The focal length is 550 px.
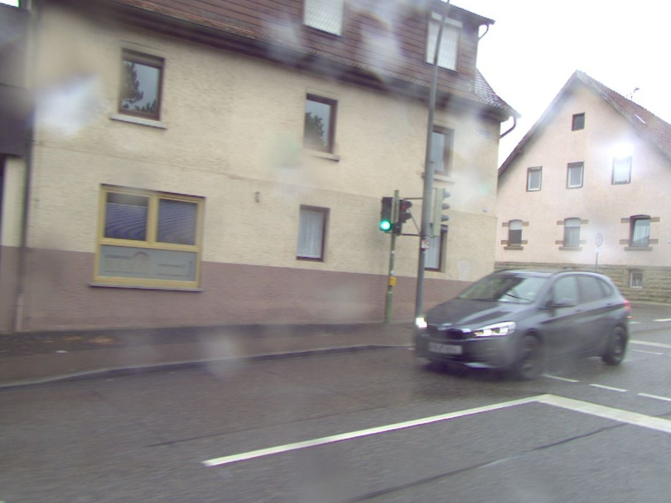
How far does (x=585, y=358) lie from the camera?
9427mm

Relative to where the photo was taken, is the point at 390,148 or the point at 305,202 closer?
the point at 305,202

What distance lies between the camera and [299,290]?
42.2 ft

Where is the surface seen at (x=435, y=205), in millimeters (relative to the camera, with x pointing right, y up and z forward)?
(2325, 1028, 13164)

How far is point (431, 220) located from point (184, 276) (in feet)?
19.2

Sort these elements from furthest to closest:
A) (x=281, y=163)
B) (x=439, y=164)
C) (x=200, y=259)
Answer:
(x=439, y=164) → (x=281, y=163) → (x=200, y=259)

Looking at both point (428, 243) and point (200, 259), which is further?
point (428, 243)

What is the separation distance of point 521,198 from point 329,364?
2234 cm

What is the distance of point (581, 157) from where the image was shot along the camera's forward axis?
29830mm

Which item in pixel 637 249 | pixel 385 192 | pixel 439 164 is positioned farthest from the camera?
pixel 637 249

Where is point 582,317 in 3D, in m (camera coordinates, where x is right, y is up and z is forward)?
(3.94, -1.02, 9.15)

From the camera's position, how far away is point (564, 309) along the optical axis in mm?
8863

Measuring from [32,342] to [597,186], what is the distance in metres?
27.8

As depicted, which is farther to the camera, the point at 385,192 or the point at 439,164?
the point at 439,164

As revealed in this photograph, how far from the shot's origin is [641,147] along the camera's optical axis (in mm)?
27743

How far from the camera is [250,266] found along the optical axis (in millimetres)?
12201

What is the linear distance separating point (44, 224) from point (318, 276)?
603cm

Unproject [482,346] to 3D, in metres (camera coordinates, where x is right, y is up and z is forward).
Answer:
(2.20, -1.38, 8.48)

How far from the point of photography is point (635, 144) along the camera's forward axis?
27930 mm

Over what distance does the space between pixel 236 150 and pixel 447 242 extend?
642cm

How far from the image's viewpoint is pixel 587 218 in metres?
29.3

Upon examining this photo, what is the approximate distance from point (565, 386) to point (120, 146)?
29.0 feet

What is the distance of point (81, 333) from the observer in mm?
9653
